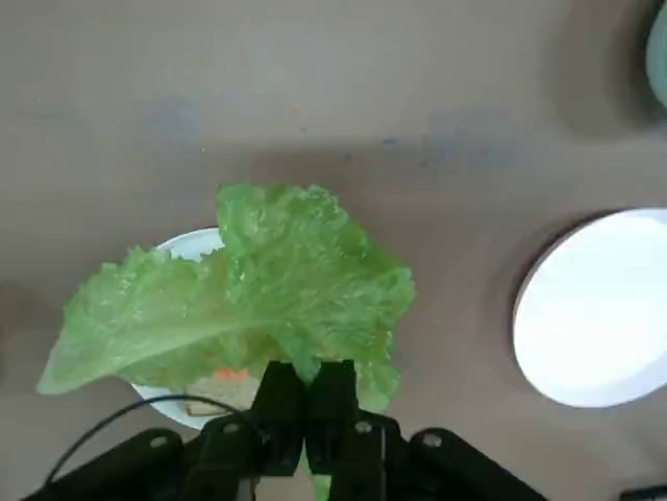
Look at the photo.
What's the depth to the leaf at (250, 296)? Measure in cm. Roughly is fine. Around 14 centimetres.
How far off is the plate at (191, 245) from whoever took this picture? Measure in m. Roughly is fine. Around 0.30 metres.
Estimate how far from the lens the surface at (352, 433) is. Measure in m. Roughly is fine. Around 0.10 metres.
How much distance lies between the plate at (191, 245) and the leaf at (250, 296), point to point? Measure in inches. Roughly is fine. Around 7 inches.
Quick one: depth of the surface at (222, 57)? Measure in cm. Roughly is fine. Around 27 centimetres.
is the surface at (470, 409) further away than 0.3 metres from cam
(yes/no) Yes.
